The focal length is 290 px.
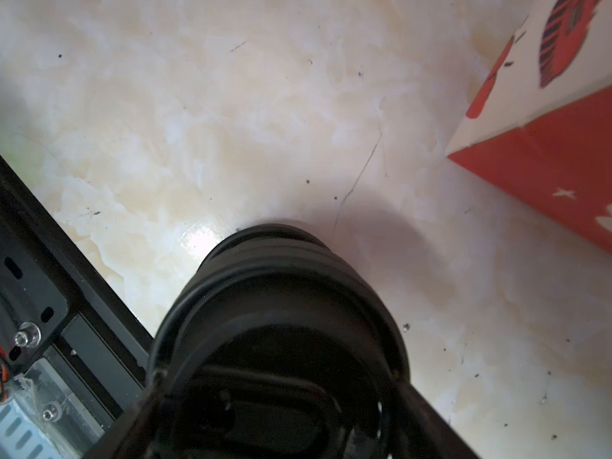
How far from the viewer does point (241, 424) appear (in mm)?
81

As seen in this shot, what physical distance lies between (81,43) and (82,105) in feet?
0.12

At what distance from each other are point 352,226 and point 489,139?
70mm

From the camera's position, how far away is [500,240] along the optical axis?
0.16m

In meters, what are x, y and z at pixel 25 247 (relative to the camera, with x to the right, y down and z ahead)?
(-0.172, 0.011, 0.161)

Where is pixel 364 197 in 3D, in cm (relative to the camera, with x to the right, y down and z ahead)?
(3.1, -1.7, 16.2)

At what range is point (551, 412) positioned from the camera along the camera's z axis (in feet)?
0.54

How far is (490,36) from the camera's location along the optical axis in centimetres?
15.3

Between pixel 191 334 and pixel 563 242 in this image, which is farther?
pixel 563 242

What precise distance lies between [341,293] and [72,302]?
0.570 ft

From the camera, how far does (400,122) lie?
158 millimetres

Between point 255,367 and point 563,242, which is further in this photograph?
point 563,242

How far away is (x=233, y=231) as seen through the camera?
0.17 m

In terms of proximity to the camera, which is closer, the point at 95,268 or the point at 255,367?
the point at 255,367

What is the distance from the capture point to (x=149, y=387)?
83mm

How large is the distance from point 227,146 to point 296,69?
0.180ft

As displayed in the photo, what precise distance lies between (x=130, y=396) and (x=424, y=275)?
191mm

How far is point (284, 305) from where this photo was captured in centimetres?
7.9

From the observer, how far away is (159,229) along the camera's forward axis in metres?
0.17

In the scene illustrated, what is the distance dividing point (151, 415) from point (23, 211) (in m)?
0.18

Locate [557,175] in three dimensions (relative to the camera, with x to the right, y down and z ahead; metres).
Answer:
(0.088, -0.018, 0.111)
